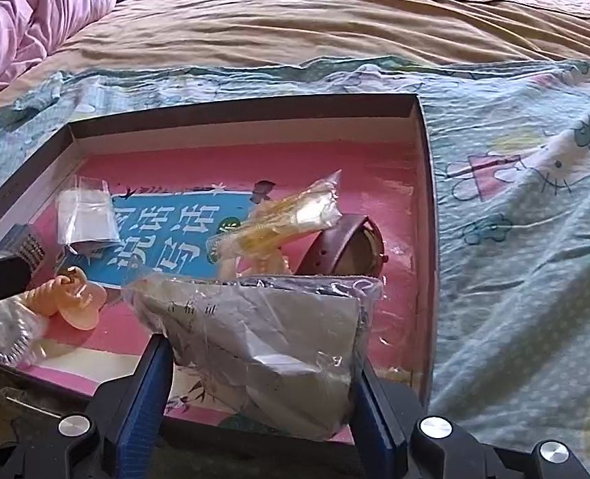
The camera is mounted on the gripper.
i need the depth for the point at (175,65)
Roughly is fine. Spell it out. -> Five hundred fourteen millimetres
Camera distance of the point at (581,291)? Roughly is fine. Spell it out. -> One hundred sixty-five millimetres
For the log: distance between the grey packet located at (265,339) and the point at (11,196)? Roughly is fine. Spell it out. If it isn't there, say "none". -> Two hundred eighty-eight millimetres
